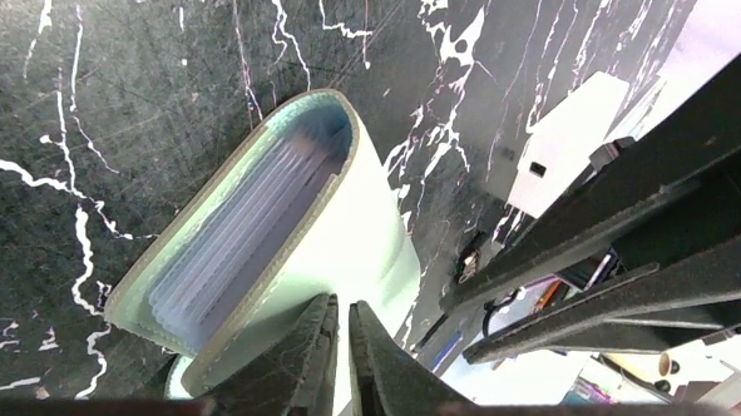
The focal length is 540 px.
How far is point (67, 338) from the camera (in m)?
0.118
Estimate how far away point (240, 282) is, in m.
0.128
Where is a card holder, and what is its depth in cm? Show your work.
Pixel: (365, 238)
Edges: (110, 294), (395, 196)
Apparent size = sqrt((395 - 110)**2 + (294 - 196)**2) = 301 px
True size ~ 7.4 cm
Depth = focal length * true size / apparent size = 540 * 7.4 / 301 = 13.3 cm
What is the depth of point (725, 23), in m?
0.580
